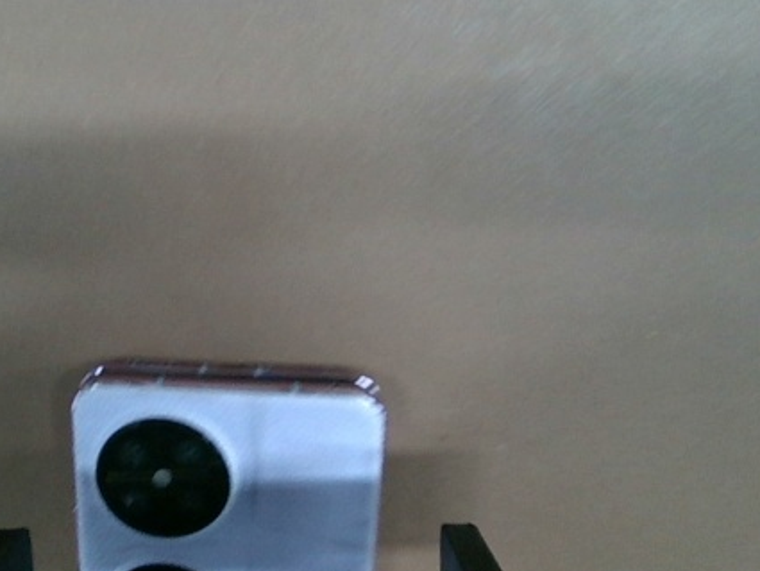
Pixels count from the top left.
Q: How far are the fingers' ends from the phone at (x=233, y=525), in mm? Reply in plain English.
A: The straight-line distance between the gripper tips and the phone at (x=233, y=525) is 3 mm.
